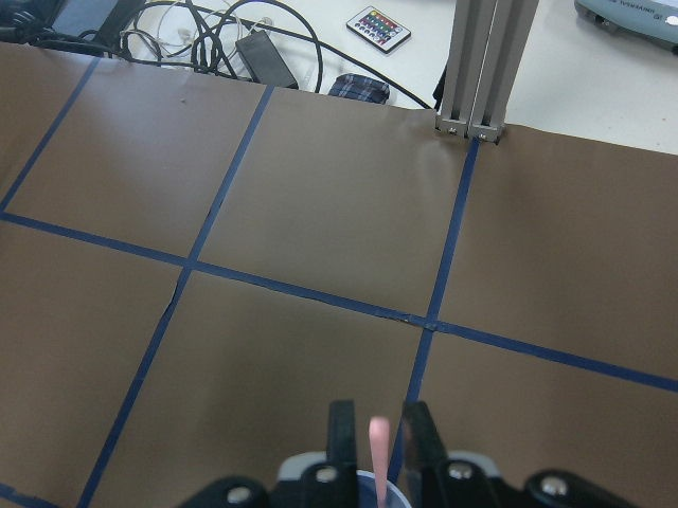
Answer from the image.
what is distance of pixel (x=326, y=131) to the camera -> The depth is 54.6 centimeters.
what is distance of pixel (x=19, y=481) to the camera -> The depth is 42.0 centimeters.
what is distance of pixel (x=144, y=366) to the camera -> The depth is 45.3 centimeters.
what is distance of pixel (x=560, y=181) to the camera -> The depth is 49.4 centimeters.
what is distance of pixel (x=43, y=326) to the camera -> The depth is 47.8 centimeters.
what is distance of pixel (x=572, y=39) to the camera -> The depth is 66.4 centimeters.
